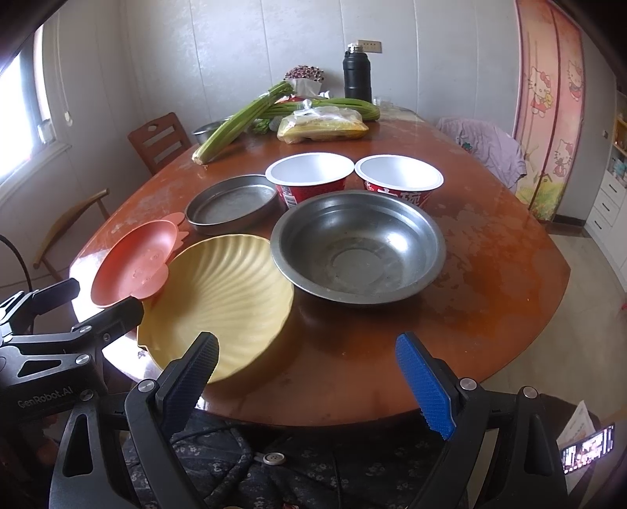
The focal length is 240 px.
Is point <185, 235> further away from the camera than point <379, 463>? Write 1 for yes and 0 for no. 1
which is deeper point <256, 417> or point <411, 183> Point <411, 183>
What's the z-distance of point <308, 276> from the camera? 21.4 centimeters
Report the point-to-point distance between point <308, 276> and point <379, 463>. 20.8 centimeters
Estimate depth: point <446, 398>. 6.1 centimeters
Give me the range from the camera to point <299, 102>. 60.5 centimeters
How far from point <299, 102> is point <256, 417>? 75.8 centimeters
